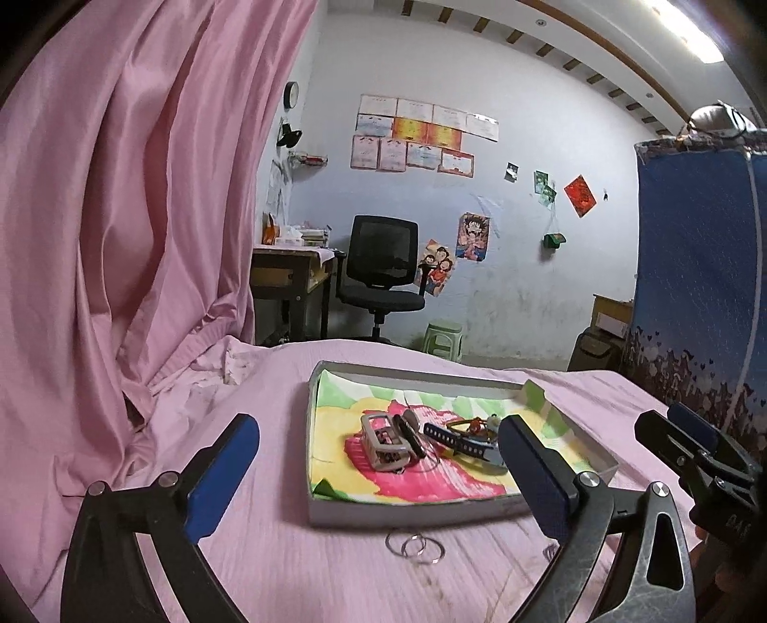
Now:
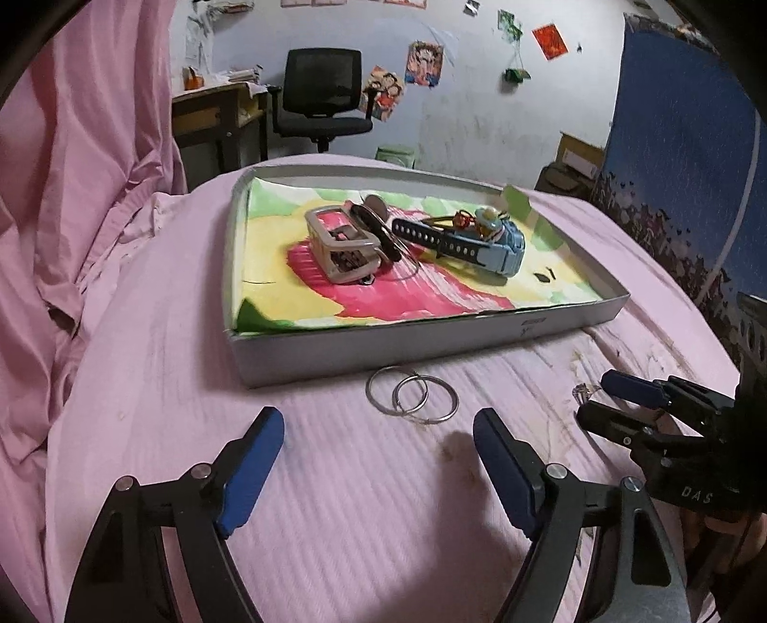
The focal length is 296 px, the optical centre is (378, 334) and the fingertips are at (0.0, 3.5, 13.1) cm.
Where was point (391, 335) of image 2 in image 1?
[406, 511]
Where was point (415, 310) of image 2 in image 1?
[427, 495]
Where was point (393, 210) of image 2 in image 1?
[428, 411]
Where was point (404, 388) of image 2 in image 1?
[410, 542]
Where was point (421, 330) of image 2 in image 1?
[426, 510]
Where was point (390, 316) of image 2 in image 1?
[409, 498]
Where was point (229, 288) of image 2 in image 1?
[310, 466]
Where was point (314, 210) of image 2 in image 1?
[367, 413]
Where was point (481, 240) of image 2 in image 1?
[488, 442]
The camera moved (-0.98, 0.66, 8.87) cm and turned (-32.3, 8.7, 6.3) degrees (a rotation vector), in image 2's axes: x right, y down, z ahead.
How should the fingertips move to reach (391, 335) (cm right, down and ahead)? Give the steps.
Same point in image 1: (406, 511)
Lens distortion: too large to triangulate
Estimated depth ≈ 12.3 cm
Right of the camera = (x − centre x) × depth ÷ focal length = (391 − 378) × 12.3 ÷ 296 = 0.5 cm
Down from the camera = (y − centre y) × depth ÷ focal length = (335 − 334) × 12.3 ÷ 296 = 0.0 cm
From the fingertips = (right, down, depth) − fingertips = (0.5, 0.0, 12.3) − (0.0, 3.5, 13.1) = (0.5, -3.5, -0.8) cm
Between the fingers? no
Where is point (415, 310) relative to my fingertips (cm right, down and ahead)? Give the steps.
Same point in image 1: (427, 495)
Lens distortion: too large to triangulate
Estimated depth ≈ 16.7 cm
Right of the camera = (x − centre x) × depth ÷ focal length = (415 − 378) × 16.7 ÷ 296 = 2.1 cm
Down from the camera = (y − centre y) × depth ÷ focal length = (310 − 334) × 16.7 ÷ 296 = -1.4 cm
From the fingertips = (right, down, depth) − fingertips = (2.1, -1.4, 16.7) − (0.0, 3.5, 13.1) = (2.1, -4.9, 3.6) cm
Between the fingers? no
